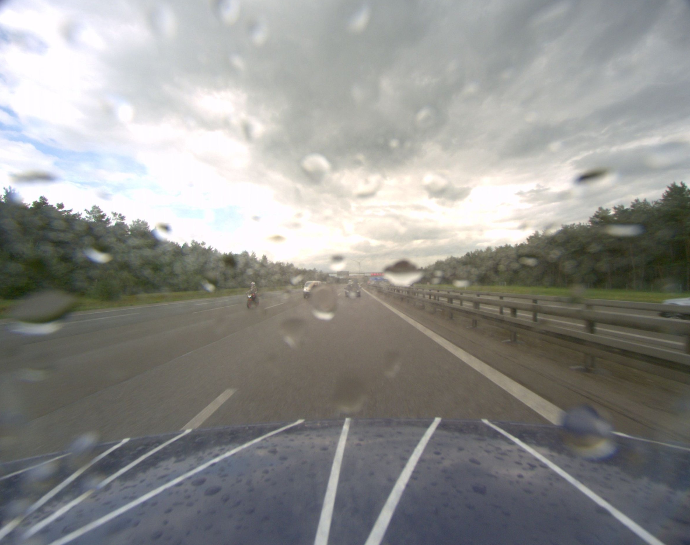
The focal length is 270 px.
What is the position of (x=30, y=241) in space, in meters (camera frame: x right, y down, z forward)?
(-36.56, -3.51, 31.64)

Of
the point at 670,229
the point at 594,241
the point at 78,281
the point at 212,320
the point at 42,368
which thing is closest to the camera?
the point at 42,368

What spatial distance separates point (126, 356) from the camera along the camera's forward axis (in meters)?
6.53

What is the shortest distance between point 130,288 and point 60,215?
662 inches

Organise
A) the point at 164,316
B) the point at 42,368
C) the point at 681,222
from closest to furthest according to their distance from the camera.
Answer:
the point at 42,368 → the point at 164,316 → the point at 681,222

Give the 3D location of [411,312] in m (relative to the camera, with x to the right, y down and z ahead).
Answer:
(3.42, 2.09, 13.43)

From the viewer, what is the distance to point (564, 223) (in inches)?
2342

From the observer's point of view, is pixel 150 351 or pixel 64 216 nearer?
pixel 150 351

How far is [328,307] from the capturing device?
17.2m

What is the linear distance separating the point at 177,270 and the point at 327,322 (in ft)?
167

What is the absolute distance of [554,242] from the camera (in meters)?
61.3

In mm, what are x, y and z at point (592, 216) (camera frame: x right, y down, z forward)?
(46464, -10305, 49926)

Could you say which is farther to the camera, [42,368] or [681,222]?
[681,222]

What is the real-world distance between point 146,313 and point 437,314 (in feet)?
58.3

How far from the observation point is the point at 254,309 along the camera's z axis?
57.1 feet

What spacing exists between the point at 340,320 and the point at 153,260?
4834cm

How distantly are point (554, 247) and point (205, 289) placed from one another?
77586 millimetres

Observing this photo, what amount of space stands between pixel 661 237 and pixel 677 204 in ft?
15.3

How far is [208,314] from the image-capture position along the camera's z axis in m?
15.3

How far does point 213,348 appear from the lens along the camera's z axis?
701cm

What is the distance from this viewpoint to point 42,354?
6.96m

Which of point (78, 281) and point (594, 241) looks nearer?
point (78, 281)

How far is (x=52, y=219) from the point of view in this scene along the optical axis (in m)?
36.3
